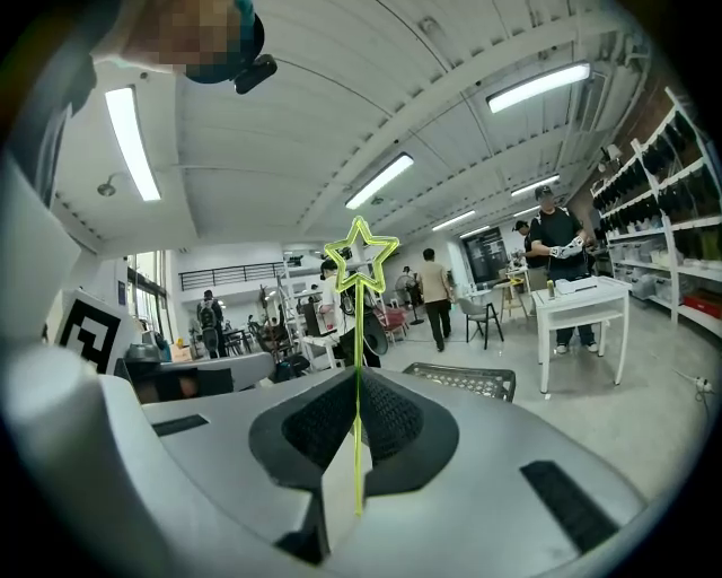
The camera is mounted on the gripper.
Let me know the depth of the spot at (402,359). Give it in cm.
I'd estimate 255.4 centimeters.

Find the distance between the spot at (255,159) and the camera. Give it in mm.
Somewhere near 1428 millimeters.

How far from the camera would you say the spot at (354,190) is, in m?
I'd estimate 2.576 meters.

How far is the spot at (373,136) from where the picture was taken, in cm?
About 153.1 centimeters.

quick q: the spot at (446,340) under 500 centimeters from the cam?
yes

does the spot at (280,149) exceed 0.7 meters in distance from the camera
yes

